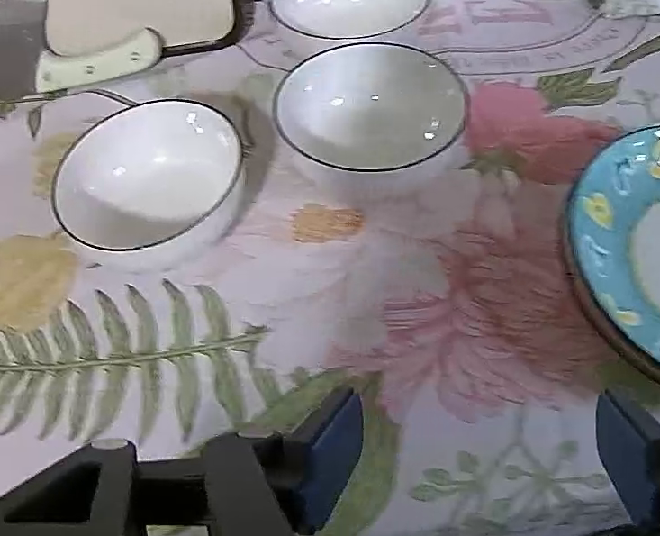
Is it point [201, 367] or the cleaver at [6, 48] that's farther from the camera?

The cleaver at [6, 48].

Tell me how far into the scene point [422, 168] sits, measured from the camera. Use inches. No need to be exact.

15 inches.

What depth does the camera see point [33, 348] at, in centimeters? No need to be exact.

39 centimeters.

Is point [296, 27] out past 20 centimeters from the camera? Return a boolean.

True

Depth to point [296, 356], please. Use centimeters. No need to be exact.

37 centimeters.

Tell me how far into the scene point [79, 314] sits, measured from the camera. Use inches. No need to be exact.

16 inches.

